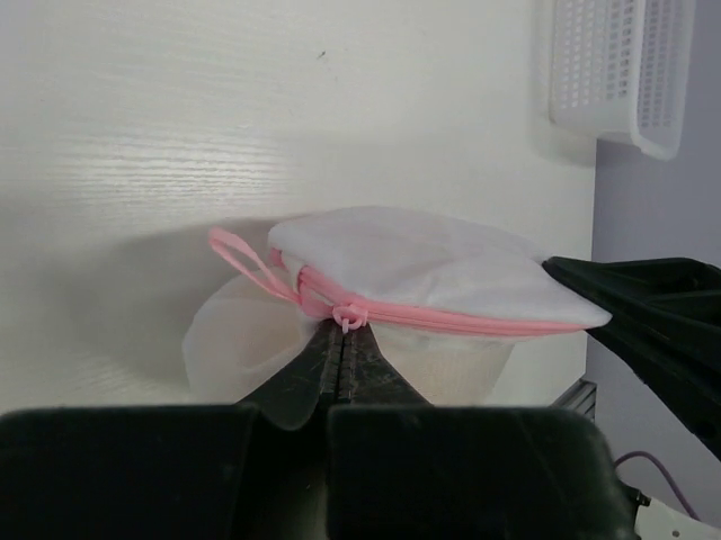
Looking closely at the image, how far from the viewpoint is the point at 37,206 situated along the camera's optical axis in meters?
0.185

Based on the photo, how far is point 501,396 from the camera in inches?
20.93

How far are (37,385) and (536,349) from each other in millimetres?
556

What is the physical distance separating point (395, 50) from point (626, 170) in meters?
0.551

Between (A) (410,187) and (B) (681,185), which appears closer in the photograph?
(A) (410,187)

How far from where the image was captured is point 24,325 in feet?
0.609

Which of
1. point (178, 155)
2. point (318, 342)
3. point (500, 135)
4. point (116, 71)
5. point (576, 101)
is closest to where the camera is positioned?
point (318, 342)

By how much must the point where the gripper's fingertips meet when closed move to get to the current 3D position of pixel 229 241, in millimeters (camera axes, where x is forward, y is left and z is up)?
(95, 69, 36)

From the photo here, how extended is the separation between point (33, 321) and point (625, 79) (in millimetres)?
555

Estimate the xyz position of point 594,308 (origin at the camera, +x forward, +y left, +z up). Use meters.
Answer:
(0.171, -0.090, -0.013)

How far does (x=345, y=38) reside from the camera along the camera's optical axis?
0.298 m

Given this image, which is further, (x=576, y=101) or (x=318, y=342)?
(x=576, y=101)

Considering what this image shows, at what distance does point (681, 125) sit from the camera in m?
0.628

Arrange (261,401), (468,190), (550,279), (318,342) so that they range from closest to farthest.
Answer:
(261,401), (318,342), (550,279), (468,190)

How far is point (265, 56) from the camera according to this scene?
0.256m

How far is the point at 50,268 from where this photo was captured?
0.190 meters

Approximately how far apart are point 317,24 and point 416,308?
0.227 metres

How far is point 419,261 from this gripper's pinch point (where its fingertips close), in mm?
38

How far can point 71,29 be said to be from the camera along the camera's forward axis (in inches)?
7.37

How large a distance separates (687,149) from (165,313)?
0.756 metres

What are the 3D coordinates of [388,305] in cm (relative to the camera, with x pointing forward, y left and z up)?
(13.6, -0.8, -0.9)

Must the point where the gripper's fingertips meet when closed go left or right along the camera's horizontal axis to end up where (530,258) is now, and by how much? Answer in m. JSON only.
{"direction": "right", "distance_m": 0.078}

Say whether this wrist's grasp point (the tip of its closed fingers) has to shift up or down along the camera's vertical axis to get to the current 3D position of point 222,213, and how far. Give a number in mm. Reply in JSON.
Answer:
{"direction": "up", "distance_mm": 52}

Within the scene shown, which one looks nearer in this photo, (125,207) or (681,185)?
(125,207)

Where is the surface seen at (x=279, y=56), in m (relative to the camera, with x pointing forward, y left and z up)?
(0.263, 0.050, 0.132)

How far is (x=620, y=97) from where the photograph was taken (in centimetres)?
47.2

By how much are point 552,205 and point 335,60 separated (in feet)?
1.316
